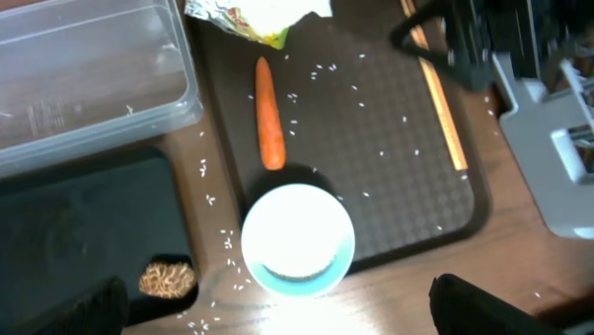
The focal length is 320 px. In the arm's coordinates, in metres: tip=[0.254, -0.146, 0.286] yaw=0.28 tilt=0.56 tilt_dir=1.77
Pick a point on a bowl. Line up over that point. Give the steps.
Bowl: at (296, 213)
Spot straight below the gripper: (267, 231)
Error right in the image ≈ 0.032 m
Error up in the image ≈ 0.020 m
Image right, in the arm's axes = (cos(yaw), sin(yaw)) = (cos(0.28), sin(0.28)) = (0.961, 0.276)
Image up, in the arm's axes = (-sin(yaw), cos(yaw)) = (-0.276, 0.961)
Move = error right × image right + error up × image up = 0.032 × (0.961, 0.276) + 0.020 × (-0.276, 0.961) = (0.025, 0.028) m
Target = tip + move = (0.254, -0.146) + (0.025, 0.028) = (0.279, -0.118) m
Length of the move = √(0.025² + 0.028²) = 0.038 m
Lined up to begin with (within 0.02 m)? 0.038 ≥ 0.02, so no
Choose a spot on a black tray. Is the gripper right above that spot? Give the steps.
Black tray: at (71, 225)
Spot straight below the gripper: (267, 231)
Error right in the image ≈ -0.232 m
Error up in the image ≈ 0.003 m
Image right, in the arm's axes = (cos(yaw), sin(yaw)) = (cos(0.28), sin(0.28)) = (0.961, 0.276)
Image up, in the arm's axes = (-sin(yaw), cos(yaw)) = (-0.276, 0.961)
Move = error right × image right + error up × image up = -0.232 × (0.961, 0.276) + 0.003 × (-0.276, 0.961) = (-0.224, -0.061) m
Target = tip + move = (0.254, -0.146) + (-0.224, -0.061) = (0.030, -0.207) m
Length of the move = √((-0.224)² + (-0.061)²) = 0.232 m
Lined up (within 0.02 m)? 0.232 ≥ 0.02, so no
